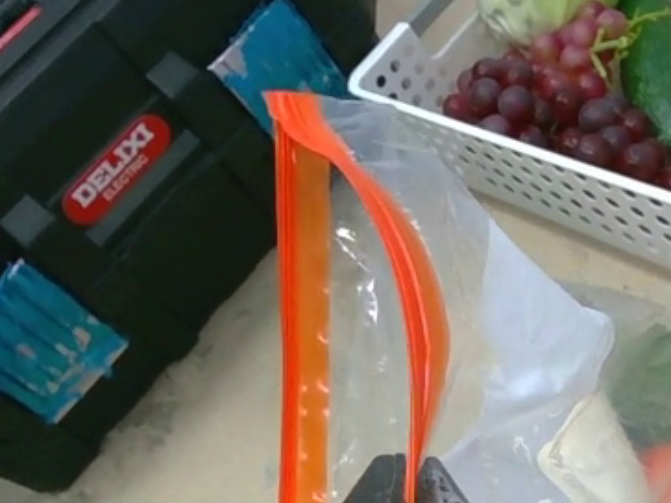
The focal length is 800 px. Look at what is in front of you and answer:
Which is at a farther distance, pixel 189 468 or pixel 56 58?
pixel 189 468

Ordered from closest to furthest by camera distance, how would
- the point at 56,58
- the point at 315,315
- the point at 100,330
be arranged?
the point at 315,315
the point at 56,58
the point at 100,330

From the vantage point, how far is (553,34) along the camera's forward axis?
18.91 inches

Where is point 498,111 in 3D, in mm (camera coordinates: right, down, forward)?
(96, -81, 464)

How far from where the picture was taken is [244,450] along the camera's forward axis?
1.646 ft

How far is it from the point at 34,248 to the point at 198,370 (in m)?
0.15

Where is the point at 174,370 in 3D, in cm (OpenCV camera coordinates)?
(-11.2, 8.5, 57.9)

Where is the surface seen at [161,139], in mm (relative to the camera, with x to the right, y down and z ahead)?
(-104, -68, 502)

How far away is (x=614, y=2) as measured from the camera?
1.649 feet

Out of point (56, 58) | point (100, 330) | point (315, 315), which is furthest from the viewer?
point (100, 330)

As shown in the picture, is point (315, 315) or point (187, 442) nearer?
point (315, 315)

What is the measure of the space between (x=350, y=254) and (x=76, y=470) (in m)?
0.45

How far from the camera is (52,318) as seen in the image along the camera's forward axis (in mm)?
482

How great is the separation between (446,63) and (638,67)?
0.14m

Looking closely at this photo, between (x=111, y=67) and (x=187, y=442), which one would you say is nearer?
(x=111, y=67)

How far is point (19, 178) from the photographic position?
1.539 ft

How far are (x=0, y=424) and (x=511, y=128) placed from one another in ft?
1.14

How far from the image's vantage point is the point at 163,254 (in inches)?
20.52

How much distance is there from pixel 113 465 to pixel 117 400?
4.4 centimetres

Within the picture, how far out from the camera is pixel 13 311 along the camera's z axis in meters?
0.47

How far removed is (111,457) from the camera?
560 millimetres

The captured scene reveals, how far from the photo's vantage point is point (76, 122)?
1.567 ft

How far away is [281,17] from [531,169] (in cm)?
18.8
